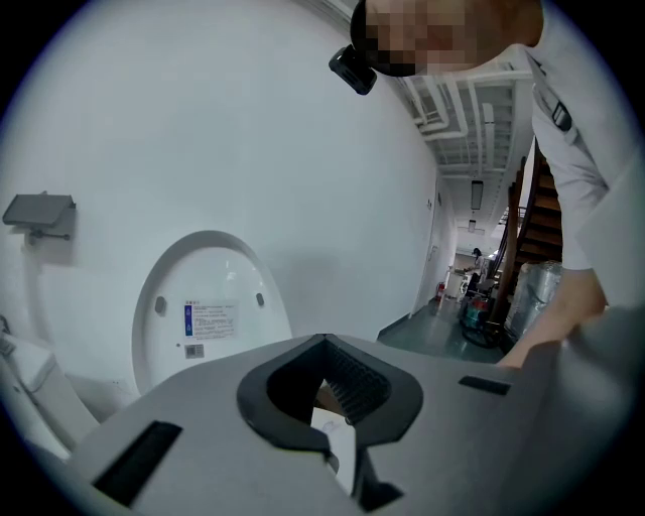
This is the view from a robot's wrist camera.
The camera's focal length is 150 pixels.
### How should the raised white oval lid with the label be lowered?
Hold its edge and lower it gently

### How much is the distance from pixel <225, 238> to the lid located at <201, 301>?
178 mm

### What distance is the lid located at <201, 301> from the camera at?
323 mm

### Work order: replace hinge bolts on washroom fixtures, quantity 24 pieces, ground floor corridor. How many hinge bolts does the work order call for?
The work order calls for 24 pieces.

### Please tell me whether pixel <406, 286> or pixel <249, 274> is farther from the camera.
Pixel <406, 286>

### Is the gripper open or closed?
Hard to tell from this view

### Camera-to-pixel <438, 255> range?
2223 mm

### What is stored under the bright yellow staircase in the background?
The staircase isn't bright yellow; it is brown, with bulky items wrapped in clear plastic beside it.

